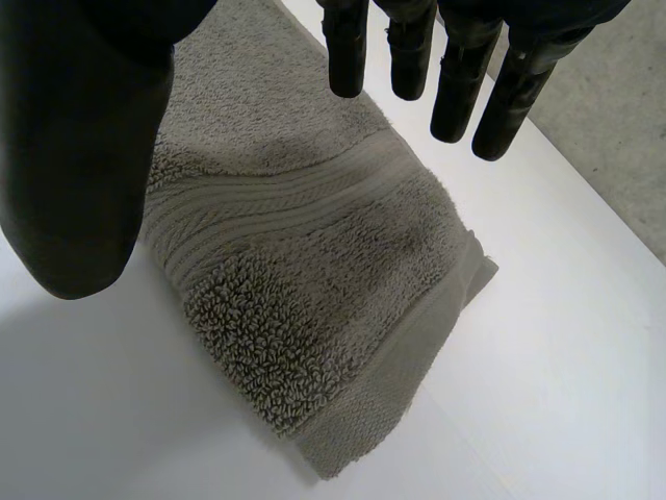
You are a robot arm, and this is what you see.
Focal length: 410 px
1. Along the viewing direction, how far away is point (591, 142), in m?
Looks like 0.576 m.
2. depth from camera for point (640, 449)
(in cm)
Somewhere near 26.1 cm.
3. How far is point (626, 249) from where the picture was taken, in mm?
509 mm.
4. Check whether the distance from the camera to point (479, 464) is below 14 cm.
No.
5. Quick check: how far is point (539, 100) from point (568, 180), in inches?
Best guess: 5.3 in.
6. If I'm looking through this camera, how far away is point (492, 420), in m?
Estimated at 0.209 m.
